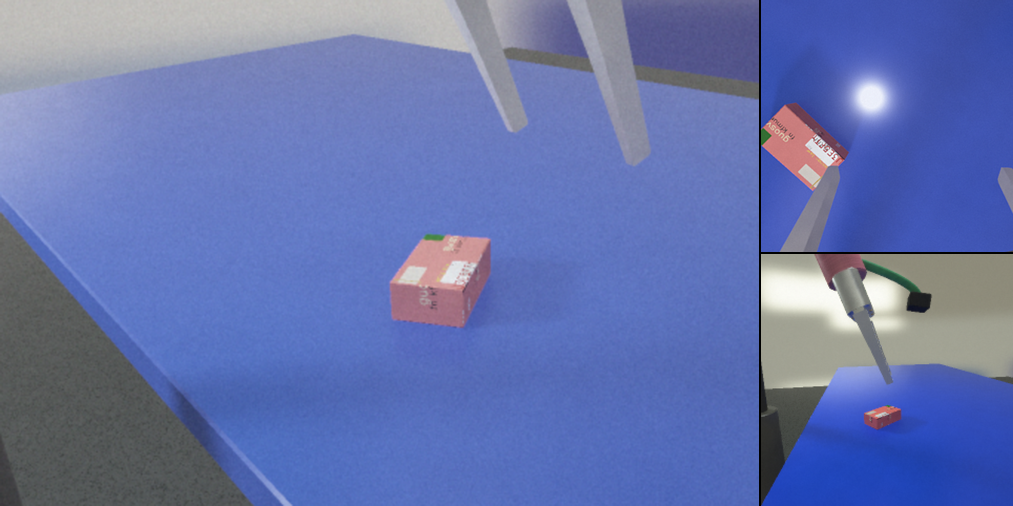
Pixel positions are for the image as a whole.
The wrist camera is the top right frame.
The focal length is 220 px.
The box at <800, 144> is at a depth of 23.5 centimetres.
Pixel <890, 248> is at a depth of 29.0 centimetres.
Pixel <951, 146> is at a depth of 26.4 centimetres.
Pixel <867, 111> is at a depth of 25.7 centimetres.
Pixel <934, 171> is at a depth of 27.0 centimetres.
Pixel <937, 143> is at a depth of 26.3 centimetres.
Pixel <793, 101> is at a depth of 25.5 centimetres.
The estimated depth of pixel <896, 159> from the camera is 26.7 centimetres.
